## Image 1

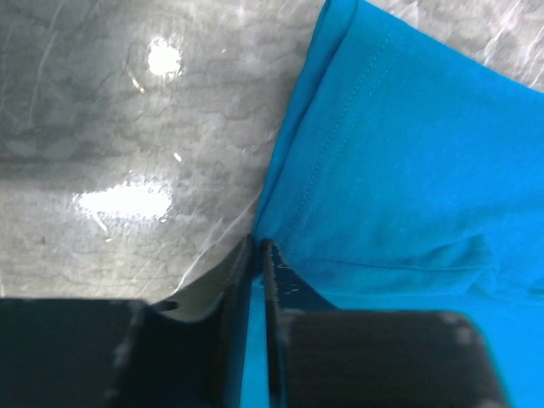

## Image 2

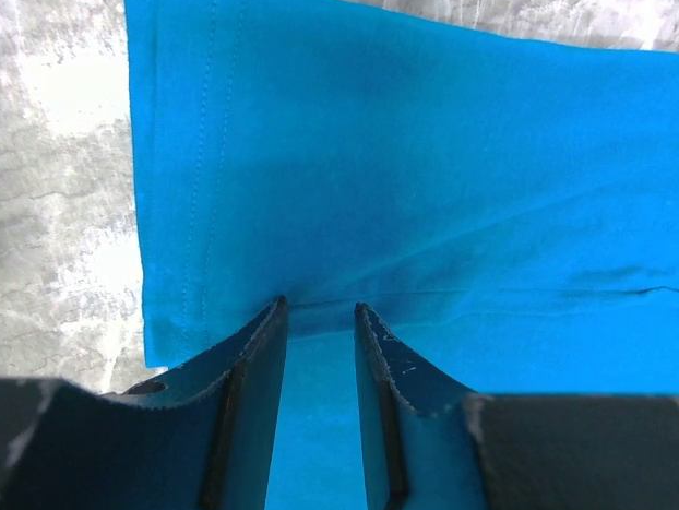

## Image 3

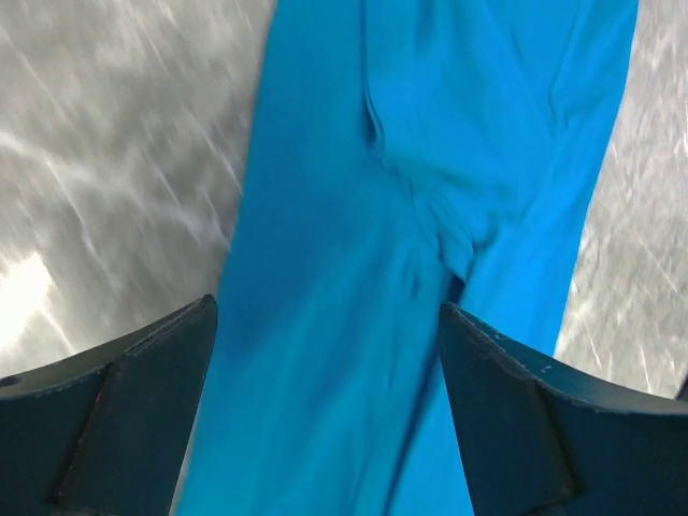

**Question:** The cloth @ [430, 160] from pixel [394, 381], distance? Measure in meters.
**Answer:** 0.115m

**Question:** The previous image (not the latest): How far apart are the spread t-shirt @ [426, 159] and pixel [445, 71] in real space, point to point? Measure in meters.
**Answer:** 0.028m

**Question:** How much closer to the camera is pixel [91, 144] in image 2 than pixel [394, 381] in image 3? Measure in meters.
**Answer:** 0.097m

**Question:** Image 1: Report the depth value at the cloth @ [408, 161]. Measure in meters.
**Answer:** 0.151m

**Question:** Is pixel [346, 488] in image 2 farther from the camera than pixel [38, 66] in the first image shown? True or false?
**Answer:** true

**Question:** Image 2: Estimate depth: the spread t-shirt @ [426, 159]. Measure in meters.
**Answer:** 0.146m

